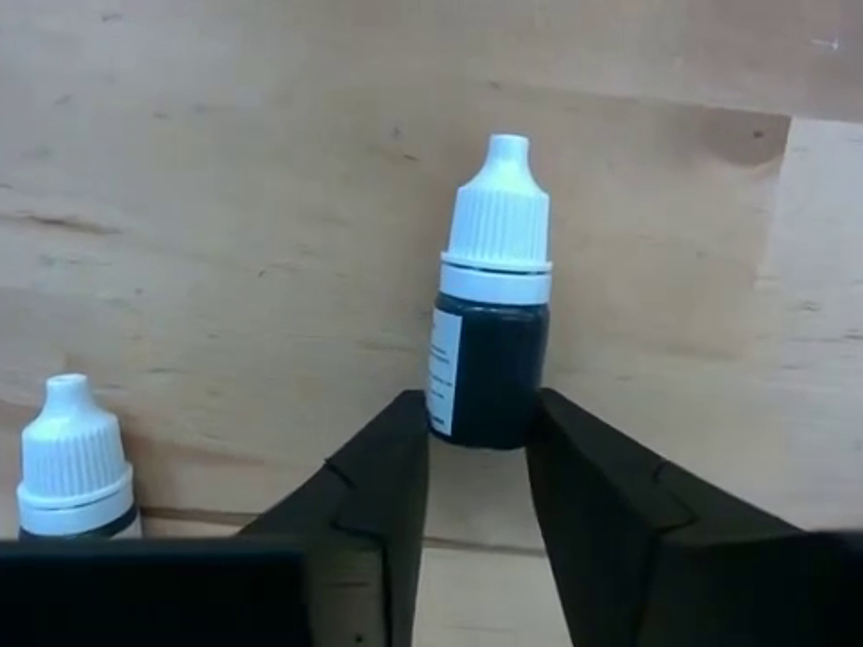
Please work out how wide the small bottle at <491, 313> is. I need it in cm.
About 1.6cm
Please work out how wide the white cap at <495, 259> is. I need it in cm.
About 1.4cm
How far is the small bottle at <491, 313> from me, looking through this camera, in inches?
About 3.3in
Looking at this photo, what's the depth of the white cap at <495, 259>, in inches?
About 3.3in
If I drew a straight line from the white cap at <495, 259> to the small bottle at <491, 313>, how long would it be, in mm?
About 8mm
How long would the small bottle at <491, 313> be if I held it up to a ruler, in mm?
About 47mm
